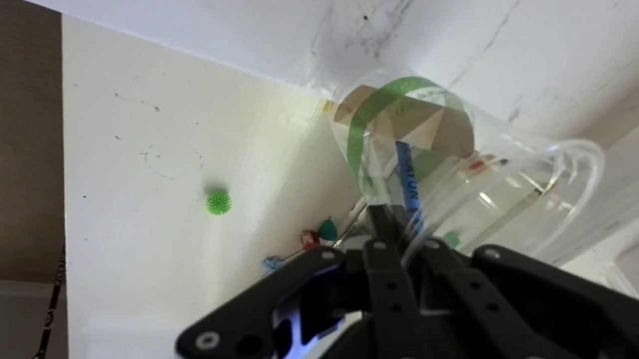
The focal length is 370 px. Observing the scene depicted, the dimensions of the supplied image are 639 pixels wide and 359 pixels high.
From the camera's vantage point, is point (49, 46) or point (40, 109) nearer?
point (49, 46)

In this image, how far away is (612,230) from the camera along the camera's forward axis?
0.850ft

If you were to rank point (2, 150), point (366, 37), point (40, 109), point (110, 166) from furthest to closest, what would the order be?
point (2, 150) > point (40, 109) > point (110, 166) > point (366, 37)

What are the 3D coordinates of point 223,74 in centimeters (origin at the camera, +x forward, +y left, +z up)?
(44.0, 11.8, 12.9)

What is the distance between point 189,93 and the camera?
0.451 metres

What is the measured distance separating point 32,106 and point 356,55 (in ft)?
5.384

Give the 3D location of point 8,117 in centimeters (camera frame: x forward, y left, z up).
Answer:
(141.0, 120.2, 24.8)

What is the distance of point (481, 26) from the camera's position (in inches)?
8.10

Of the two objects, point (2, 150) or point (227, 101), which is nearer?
point (227, 101)

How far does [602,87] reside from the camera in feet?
0.825

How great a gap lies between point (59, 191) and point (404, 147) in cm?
199.7

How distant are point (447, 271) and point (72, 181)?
0.582 metres

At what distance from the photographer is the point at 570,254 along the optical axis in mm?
281

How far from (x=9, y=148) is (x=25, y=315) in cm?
108.8

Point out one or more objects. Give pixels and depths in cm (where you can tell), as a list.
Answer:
- blue crayon (409, 174): 16.6 cm
- green spiky ball (218, 202): 57.4 cm
- clear cup (479, 142)

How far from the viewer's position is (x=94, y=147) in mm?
492

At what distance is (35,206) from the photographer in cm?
176.5

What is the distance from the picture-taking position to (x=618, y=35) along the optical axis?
22.2 centimetres
